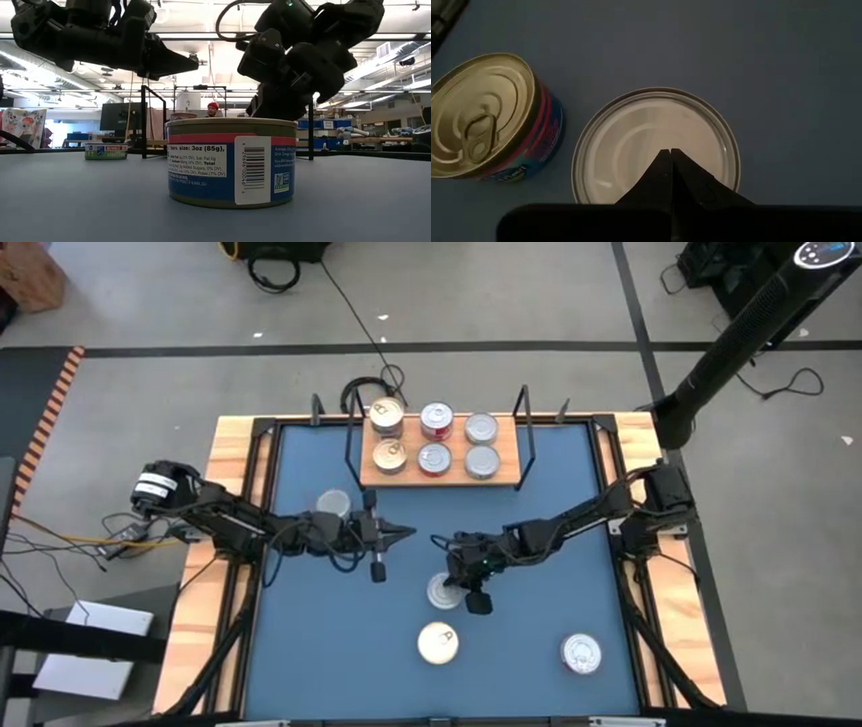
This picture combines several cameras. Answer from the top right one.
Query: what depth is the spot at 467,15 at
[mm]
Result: about 244 mm
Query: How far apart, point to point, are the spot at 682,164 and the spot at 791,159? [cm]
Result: about 7.7 cm
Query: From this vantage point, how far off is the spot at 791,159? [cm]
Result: about 12.4 cm
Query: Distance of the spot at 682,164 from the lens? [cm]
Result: about 8.7 cm
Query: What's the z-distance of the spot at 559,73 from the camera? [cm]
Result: about 18.2 cm
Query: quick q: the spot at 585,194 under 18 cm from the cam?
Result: yes
